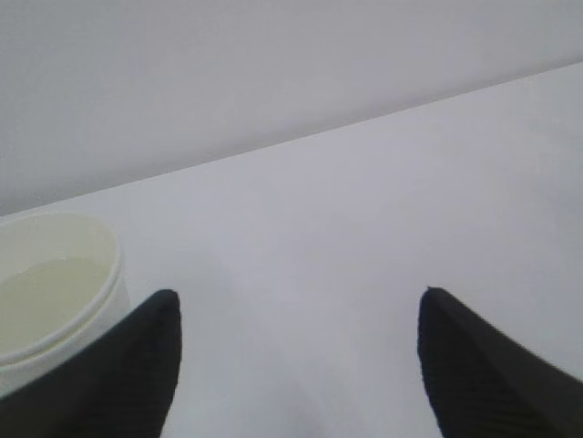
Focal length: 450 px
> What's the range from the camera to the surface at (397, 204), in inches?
Approx. 13.2 inches
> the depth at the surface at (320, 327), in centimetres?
Approx. 24.1 centimetres
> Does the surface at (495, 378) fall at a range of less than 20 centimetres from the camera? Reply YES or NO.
YES
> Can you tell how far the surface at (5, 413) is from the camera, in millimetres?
Approx. 67 millimetres
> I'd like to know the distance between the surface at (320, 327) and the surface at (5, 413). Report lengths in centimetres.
Approx. 18.6 centimetres
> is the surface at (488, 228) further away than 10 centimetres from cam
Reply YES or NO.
YES
